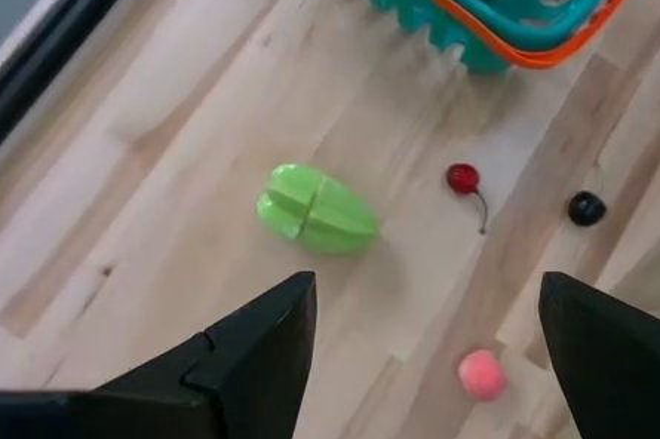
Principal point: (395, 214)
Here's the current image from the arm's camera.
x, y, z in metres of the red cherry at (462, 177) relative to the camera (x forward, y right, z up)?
[0.343, 0.048, 0.026]
